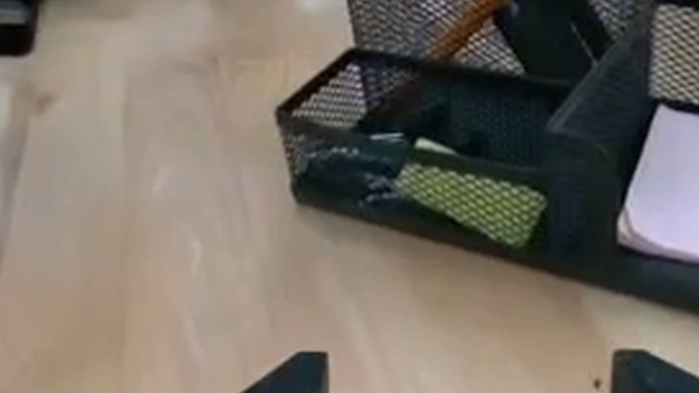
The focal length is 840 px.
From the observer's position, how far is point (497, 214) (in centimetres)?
26.7

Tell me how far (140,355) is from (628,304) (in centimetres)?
15.2

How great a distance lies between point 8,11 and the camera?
34.4 cm

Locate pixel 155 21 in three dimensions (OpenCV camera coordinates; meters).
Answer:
(-0.110, -0.099, 0.486)

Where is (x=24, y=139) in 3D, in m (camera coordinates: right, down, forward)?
(-0.150, -0.026, 0.393)

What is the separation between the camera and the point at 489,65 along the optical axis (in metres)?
0.297

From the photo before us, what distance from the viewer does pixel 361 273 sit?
279 millimetres

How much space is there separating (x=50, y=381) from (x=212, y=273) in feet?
0.207

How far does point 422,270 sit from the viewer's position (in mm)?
275

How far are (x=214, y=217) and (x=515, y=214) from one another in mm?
118

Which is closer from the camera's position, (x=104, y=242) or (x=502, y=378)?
(x=502, y=378)

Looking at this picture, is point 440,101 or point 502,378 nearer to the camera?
point 502,378

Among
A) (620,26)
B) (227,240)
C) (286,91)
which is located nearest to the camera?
(620,26)

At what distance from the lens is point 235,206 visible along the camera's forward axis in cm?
32.3

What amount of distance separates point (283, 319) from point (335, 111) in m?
0.092

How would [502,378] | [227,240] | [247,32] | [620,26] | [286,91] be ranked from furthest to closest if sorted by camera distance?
1. [247,32]
2. [286,91]
3. [227,240]
4. [620,26]
5. [502,378]

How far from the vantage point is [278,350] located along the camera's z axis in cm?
25.5

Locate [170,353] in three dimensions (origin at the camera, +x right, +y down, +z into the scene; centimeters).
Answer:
(-5.6, 4.9, 26.1)

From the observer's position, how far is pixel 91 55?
462mm

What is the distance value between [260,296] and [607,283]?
4.40 inches

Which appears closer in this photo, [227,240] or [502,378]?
[502,378]

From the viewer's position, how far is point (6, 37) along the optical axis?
37.0 centimetres

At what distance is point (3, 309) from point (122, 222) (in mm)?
55
